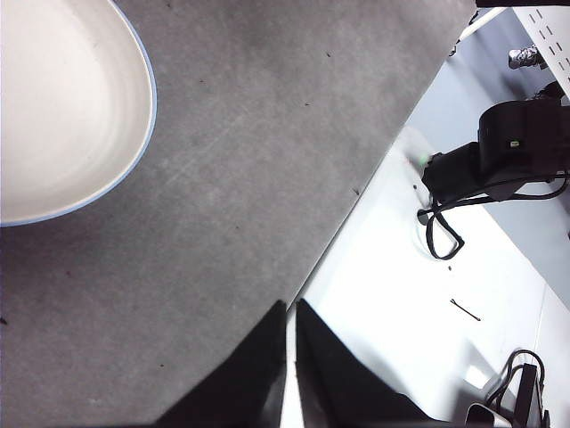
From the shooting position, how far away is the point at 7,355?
234 mm

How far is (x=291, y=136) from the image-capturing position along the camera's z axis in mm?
400

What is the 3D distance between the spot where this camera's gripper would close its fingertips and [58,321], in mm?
199

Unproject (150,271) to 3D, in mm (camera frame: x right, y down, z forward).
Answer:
(-102, 41, 291)

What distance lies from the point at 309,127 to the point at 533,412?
44.0 cm

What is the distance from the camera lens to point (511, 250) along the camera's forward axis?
0.585 metres

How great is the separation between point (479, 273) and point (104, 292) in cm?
44.9

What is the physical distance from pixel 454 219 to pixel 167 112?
37.9cm

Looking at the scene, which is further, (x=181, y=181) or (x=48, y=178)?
(x=181, y=181)

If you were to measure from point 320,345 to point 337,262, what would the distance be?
308mm

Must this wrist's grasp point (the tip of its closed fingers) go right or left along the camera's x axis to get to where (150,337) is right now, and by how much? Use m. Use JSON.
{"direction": "left", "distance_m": 0.099}

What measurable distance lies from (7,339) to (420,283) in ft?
1.256

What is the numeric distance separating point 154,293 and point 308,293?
0.140 meters

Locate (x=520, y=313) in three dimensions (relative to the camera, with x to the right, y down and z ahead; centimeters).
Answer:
(31.4, 13.6, 55.9)

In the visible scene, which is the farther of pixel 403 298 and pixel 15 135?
pixel 403 298

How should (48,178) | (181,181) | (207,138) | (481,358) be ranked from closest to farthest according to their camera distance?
1. (48,178)
2. (181,181)
3. (207,138)
4. (481,358)

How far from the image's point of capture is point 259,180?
1.197ft

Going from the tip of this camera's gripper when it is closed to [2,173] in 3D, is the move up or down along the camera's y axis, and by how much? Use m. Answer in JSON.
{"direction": "up", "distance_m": 0.054}

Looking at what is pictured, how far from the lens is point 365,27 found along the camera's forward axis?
1.689 feet

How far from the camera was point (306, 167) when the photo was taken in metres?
0.401

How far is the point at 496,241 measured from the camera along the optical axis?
569 millimetres

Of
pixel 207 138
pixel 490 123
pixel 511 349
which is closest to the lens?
pixel 207 138

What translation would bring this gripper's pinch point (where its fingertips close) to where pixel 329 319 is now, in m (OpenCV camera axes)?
(0.034, 0.068, 0.251)

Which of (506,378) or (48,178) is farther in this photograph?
(506,378)

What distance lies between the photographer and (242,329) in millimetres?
320

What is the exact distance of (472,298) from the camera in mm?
505

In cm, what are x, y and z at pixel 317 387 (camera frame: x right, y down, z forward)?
(0.5, 3.5, 8.1)
